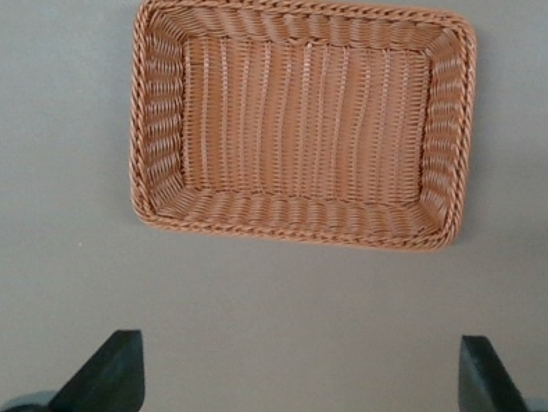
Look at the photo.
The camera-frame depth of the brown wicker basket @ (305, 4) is 523 millimetres.
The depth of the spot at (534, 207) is 583 millimetres.
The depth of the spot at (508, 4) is 545 millimetres.
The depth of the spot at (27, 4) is 617 millimetres.
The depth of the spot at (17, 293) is 687 millimetres.
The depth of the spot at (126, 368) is 148 millimetres.
